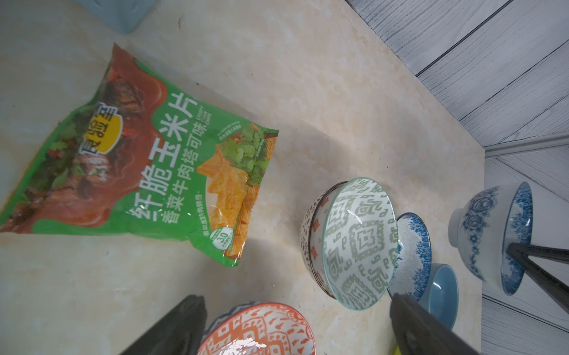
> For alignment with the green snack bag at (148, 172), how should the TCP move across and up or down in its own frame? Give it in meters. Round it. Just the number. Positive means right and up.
(-0.10, +0.04)
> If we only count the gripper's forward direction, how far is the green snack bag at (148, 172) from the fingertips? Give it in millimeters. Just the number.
61
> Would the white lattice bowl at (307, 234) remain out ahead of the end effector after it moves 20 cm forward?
No.
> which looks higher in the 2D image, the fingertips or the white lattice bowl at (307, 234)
The white lattice bowl at (307, 234).
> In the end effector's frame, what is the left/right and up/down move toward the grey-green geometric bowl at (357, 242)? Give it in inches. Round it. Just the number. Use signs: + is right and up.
(+3, -3)
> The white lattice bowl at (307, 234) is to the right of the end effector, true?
Yes.
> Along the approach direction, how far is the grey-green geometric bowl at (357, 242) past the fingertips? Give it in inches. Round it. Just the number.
5
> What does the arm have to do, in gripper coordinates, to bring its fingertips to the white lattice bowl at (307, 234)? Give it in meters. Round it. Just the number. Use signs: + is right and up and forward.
(+0.02, -0.03, +0.08)
